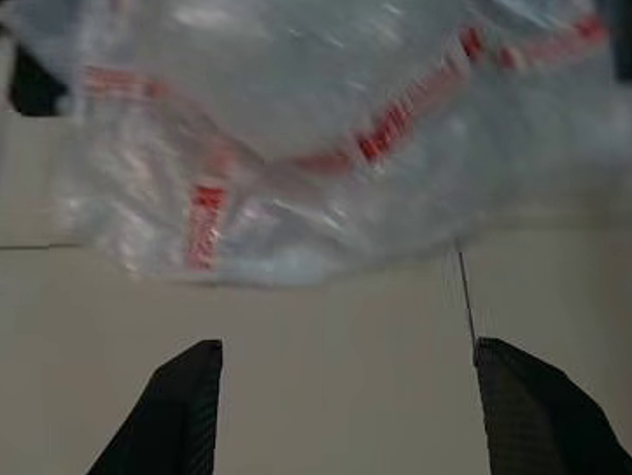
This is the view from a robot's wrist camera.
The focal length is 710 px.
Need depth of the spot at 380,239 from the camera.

80.8 centimetres

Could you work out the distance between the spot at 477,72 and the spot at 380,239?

20.3 centimetres

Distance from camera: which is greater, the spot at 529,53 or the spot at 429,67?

the spot at 529,53

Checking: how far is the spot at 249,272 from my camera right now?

81.9 centimetres

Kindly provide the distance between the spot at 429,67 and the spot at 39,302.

51.7 centimetres

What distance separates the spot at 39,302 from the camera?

82.6 centimetres

